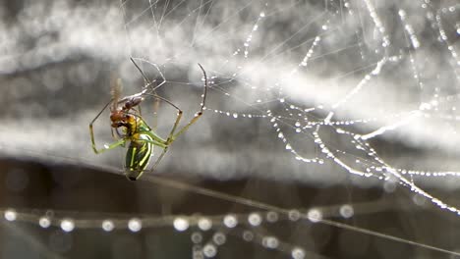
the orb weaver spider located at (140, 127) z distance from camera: 11.6 cm
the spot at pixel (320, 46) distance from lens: 12.8 cm
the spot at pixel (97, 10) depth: 14.3 cm
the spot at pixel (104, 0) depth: 14.4 cm
